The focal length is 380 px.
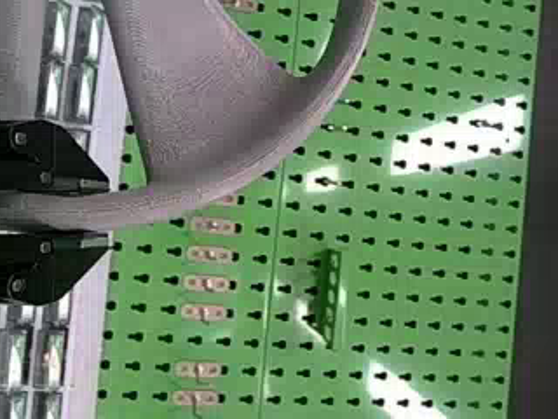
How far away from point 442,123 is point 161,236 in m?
0.564

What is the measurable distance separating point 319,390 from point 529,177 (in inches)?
25.30

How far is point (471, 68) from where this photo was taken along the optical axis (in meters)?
0.751

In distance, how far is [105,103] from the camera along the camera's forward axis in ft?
1.648

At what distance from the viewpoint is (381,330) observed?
70.3 centimetres

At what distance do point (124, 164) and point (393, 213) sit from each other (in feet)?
1.603

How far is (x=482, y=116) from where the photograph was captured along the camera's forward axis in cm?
75.4

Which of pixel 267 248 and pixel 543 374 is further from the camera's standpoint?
pixel 543 374

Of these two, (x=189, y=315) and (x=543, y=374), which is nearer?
(x=189, y=315)

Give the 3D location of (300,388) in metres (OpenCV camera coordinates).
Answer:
(0.038, 0.321, 0.672)

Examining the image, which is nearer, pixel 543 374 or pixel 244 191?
pixel 244 191

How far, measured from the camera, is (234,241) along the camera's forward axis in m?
0.656

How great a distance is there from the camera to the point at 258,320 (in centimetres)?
66.1

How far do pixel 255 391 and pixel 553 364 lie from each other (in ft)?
2.212

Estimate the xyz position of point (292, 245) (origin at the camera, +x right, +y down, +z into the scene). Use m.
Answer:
(0.022, 0.064, 0.675)

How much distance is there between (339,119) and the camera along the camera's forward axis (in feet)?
2.286

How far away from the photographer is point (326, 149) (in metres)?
0.690
